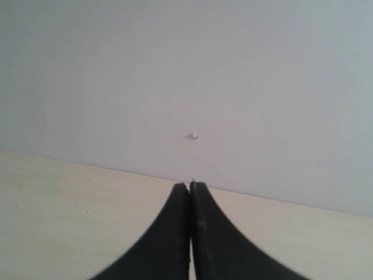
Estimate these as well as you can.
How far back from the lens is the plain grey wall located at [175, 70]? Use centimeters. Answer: Roughly 59.3cm.
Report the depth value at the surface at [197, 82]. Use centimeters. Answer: Estimated at 60.4cm.
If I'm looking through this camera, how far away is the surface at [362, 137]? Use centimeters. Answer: 67.0cm, roughly.
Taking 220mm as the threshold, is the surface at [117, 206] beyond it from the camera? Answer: Yes
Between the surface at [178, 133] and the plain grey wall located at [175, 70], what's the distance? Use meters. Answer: Roughly 0.143m in a straight line.
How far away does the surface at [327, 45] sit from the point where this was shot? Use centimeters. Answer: Close to 59.0cm.
